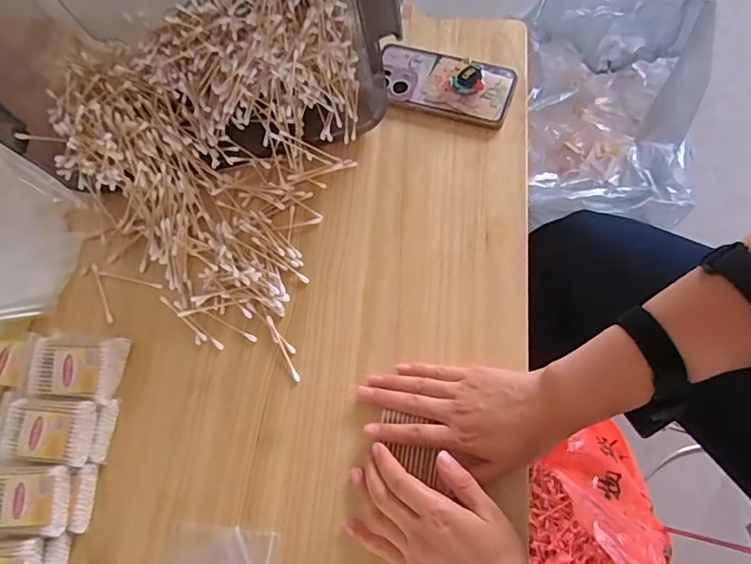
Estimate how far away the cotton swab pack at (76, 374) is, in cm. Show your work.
Edges: (26, 363), (124, 371)
True span across the line of sight ≈ 9.3 cm
Span in pixels = sqrt((124 - 26)^2 + (371 - 363)^2) = 98 px
Focal length ≈ 480 px
Depth = focal length * true span / span in pixels = 480 * 9.3 / 98 = 45.6 cm
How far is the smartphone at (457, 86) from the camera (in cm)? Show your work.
Edges: (382, 62), (513, 93)
True span across the line of sight ≈ 15.3 cm
Span in pixels = sqrt((513 - 382)^2 + (93 - 62)^2) = 135 px
Depth = focal length * true span / span in pixels = 480 * 15.3 / 135 = 54.4 cm
